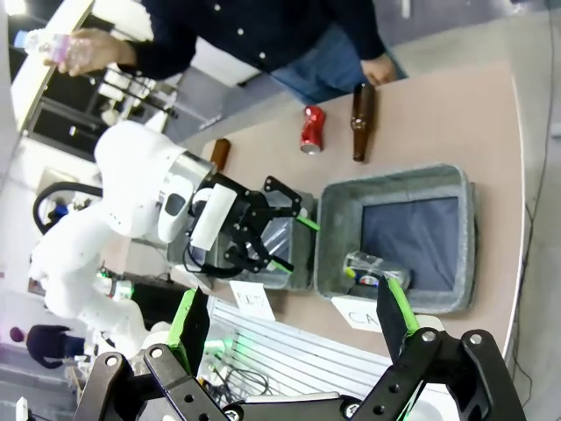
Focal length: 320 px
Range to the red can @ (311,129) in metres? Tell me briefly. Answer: Roughly 0.795 meters.
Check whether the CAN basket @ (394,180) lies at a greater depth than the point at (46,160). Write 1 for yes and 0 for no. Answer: 0
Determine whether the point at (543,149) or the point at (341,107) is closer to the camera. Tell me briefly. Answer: Should be the point at (341,107).
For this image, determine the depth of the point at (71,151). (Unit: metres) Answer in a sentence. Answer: The point at (71,151) sits about 4.747 meters away.
